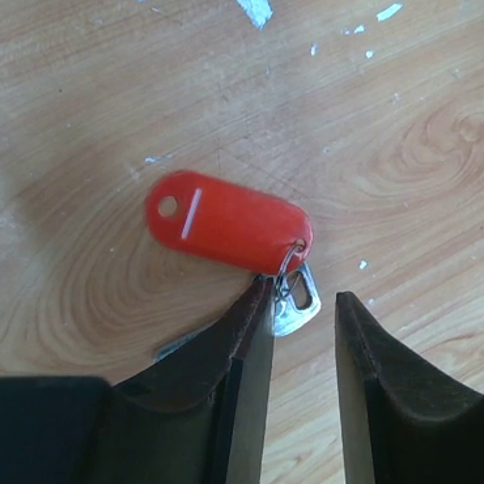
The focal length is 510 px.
With the gripper opened to 1 cm, will the red key fit between the fingers?
(A) Yes (B) No
Answer: (B)
The red key length?
(A) 16.5 cm (B) 2.7 cm (C) 4.9 cm (D) 9.0 cm
Answer: (C)
